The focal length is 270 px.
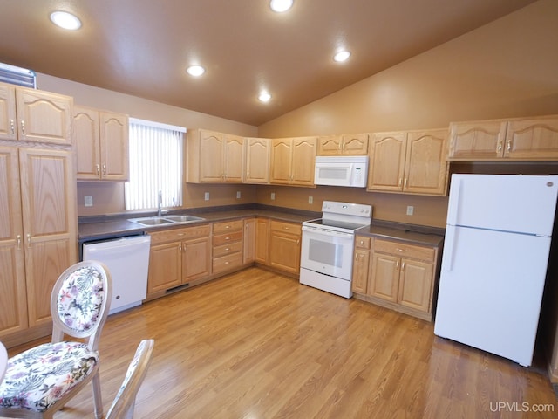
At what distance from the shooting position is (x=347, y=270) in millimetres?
3412

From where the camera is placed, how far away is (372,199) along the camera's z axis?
3764 millimetres

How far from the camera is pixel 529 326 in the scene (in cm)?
224

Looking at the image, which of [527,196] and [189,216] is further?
[189,216]

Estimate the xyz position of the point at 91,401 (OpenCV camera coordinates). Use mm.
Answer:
(-1221, 1243, 1778)

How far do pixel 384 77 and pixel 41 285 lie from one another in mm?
4256

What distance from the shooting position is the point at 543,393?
202cm

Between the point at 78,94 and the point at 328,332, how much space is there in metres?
3.52

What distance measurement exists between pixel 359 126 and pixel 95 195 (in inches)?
134

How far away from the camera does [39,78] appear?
2.60 meters

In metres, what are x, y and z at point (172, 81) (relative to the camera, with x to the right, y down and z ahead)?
(-1.20, -1.44, 3.08)

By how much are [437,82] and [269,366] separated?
3.46 m

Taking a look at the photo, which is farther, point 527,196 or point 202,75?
point 202,75

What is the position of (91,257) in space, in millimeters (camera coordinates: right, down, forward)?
(-1708, 442, 2500)

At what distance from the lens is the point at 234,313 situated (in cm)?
297

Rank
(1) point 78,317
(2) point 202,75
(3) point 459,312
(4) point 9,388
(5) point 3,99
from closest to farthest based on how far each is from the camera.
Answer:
(4) point 9,388 → (1) point 78,317 → (5) point 3,99 → (3) point 459,312 → (2) point 202,75

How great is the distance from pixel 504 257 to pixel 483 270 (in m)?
0.19

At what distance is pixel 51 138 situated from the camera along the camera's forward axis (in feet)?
7.27

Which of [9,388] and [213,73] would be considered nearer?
[9,388]

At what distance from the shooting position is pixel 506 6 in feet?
8.42

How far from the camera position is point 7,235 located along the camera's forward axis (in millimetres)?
2086

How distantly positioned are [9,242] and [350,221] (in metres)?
3.58

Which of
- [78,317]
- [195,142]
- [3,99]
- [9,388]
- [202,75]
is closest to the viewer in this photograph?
[9,388]
